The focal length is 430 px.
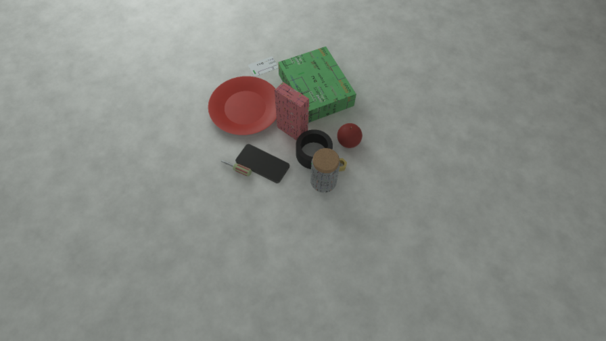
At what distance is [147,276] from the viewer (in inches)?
42.13

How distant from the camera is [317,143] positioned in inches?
49.52

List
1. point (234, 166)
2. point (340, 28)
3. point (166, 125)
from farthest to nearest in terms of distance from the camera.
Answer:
point (340, 28)
point (166, 125)
point (234, 166)

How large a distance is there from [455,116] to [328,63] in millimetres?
419

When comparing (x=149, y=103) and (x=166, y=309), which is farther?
(x=149, y=103)

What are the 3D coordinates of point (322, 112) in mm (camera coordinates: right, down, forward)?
(59, -172, 1278)

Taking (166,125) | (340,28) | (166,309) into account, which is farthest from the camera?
(340,28)

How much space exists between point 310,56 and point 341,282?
69.1cm

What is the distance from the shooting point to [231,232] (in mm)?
1127

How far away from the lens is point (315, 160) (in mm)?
1087

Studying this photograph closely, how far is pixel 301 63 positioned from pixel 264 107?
0.175 meters

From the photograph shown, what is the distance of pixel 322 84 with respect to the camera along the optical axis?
1.285 metres

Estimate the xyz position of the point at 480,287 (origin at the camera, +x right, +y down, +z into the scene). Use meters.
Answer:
(0.440, 0.291, 1.066)

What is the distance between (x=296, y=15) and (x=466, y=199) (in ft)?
2.777

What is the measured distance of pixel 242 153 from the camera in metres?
1.230

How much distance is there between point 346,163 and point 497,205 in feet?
1.393

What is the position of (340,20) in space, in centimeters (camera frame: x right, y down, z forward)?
(13.0, -52.1, 149.5)

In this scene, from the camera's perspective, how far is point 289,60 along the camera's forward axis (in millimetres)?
1328

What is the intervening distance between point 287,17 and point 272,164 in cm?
59.2

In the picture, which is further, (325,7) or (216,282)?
(325,7)

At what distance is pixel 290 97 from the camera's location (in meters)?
1.117

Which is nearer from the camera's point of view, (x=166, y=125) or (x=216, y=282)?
(x=216, y=282)

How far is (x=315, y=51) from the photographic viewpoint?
134.8 centimetres
